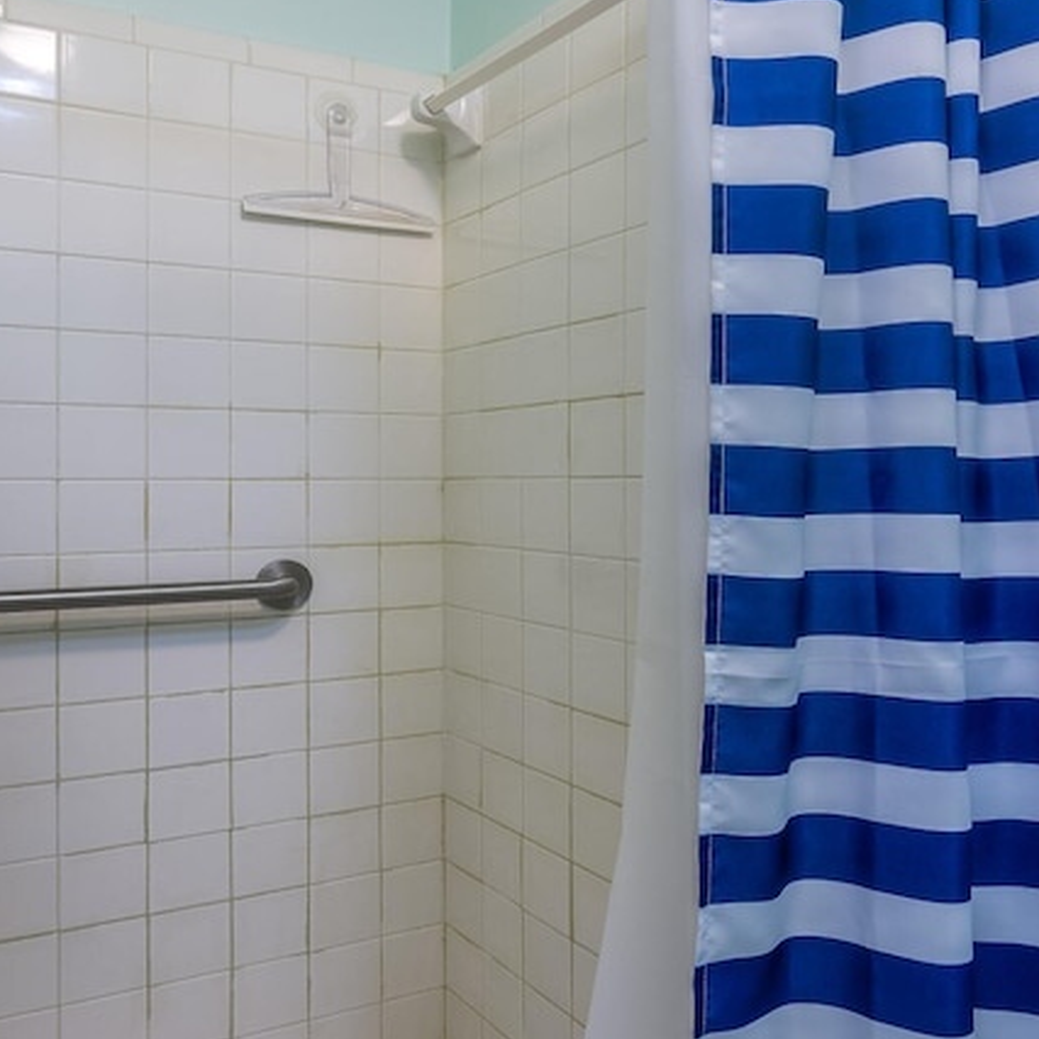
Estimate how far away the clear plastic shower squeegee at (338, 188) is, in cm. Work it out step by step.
Edges: (239, 205), (436, 226)
Physical size ~ 31.1 cm
Size in pixels = sqrt((436 - 239)**2 + (226 - 205)**2) = 198 px
Focal length ~ 970 px
Depth = focal length * physical size / size in pixels = 970 * 31.1 / 198 = 152.4 cm
